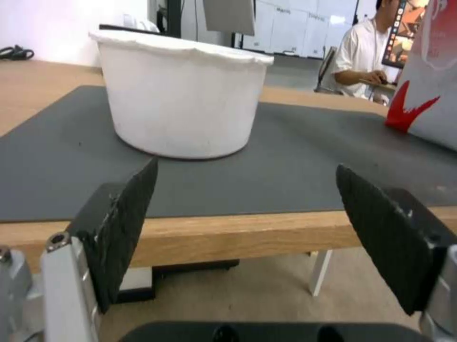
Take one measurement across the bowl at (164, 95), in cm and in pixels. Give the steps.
True size ≈ 19.3 cm
Opposite edges: (105, 85), (255, 112)
Size in the image = √((255 - 105)² + (112 - 85)²) = 152 px
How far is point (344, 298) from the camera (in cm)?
121.9
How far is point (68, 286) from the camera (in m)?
0.064
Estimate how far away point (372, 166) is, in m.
0.381
